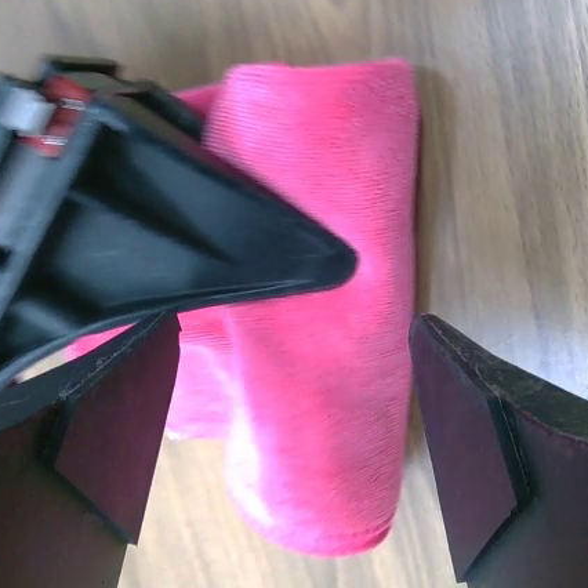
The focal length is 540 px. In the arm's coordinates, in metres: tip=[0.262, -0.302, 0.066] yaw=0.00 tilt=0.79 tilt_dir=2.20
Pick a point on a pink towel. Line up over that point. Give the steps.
Pink towel: pixel (300, 380)
Going straight down, the gripper lands at: (337, 296)
Error right in the picture: about -0.009 m
Error up in the picture: about -0.027 m
Picture right, in the arm's axes = (cos(yaw), sin(yaw)) = (cos(0.00), sin(0.00)) = (1.000, 0.000)
Picture up, in the arm's axes = (-sin(yaw), cos(yaw)) = (0.000, 1.000)
Move = error right * picture right + error up * picture up = -0.009 * (1.000, 0.000) + (-0.027) * (0.000, 1.000) = (-0.009, -0.027) m
Goal = tip + move = (0.262, -0.302) + (-0.009, -0.027) = (0.253, -0.329) m
Length of the move = sqrt((-0.009)^2 + (-0.027)^2) = 0.028 m
Already lined up (within 0.02 m)? 0.028 >= 0.02, so no
